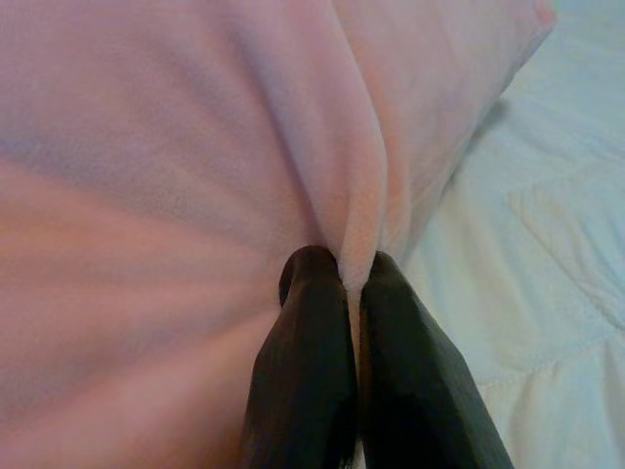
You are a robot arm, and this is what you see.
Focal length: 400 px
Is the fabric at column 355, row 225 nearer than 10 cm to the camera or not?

yes

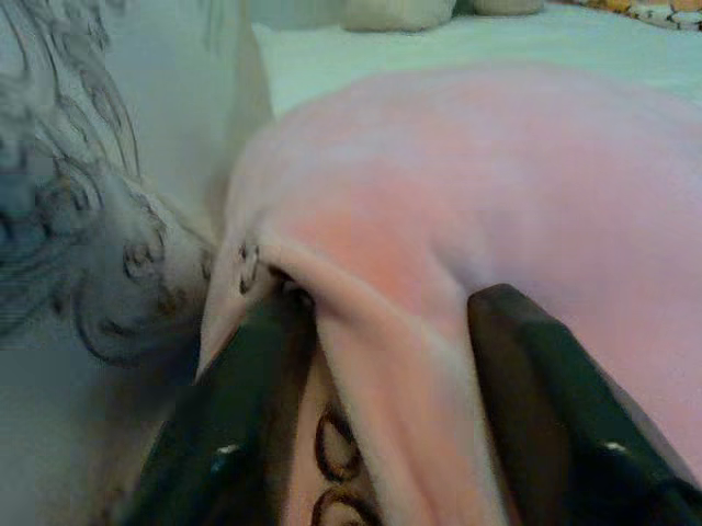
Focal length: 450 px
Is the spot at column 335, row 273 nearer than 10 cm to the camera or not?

yes

